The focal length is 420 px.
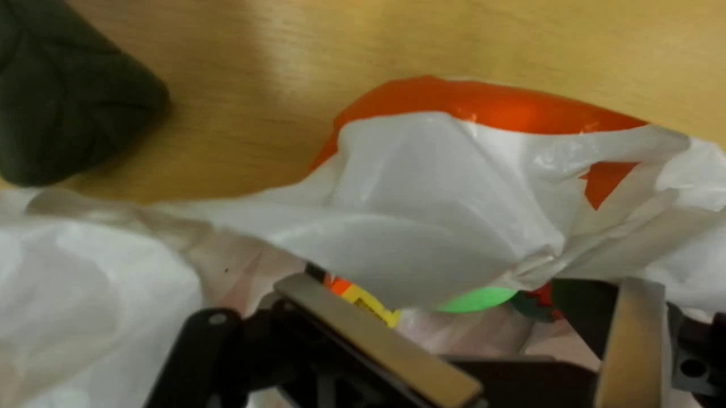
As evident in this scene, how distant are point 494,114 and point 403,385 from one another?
8.0 cm

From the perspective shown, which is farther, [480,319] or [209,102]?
[480,319]

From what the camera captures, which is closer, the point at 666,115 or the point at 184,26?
the point at 184,26

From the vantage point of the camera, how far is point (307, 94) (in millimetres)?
212

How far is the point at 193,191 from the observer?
0.199 metres

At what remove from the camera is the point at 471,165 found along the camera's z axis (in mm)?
115

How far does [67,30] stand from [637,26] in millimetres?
340

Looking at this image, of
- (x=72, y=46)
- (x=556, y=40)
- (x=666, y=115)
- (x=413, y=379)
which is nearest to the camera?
(x=413, y=379)

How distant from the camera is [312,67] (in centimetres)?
21.0

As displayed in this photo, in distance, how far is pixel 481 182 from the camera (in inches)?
4.50

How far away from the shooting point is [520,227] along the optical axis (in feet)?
0.375

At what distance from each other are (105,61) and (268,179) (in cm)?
8.9

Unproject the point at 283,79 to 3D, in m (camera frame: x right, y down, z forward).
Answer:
(-0.040, -0.063, 0.206)

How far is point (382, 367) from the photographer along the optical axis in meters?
0.081

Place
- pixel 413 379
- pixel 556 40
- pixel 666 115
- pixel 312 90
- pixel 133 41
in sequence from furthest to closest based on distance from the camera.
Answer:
pixel 666 115, pixel 556 40, pixel 312 90, pixel 133 41, pixel 413 379

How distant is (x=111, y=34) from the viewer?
0.569 feet

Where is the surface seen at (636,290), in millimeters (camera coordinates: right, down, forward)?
(73, 23, 113)

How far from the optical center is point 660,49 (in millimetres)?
311

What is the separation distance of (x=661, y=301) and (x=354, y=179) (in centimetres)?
8.8

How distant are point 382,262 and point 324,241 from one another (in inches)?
0.70

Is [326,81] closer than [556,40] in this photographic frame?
Yes

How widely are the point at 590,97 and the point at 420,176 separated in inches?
9.34

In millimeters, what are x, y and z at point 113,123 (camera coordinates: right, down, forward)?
(-96, -32, 160)
